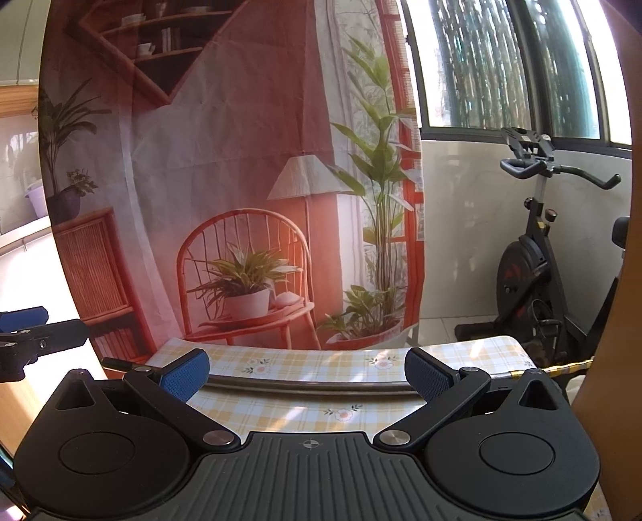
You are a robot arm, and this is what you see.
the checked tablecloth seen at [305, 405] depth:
53.0 centimeters
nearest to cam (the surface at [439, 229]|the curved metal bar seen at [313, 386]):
The curved metal bar seen at [313, 386]
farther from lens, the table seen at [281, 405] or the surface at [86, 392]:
The table seen at [281, 405]
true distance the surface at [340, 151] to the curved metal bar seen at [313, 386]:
68.6 centimeters
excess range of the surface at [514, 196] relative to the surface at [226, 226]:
45.4 centimeters
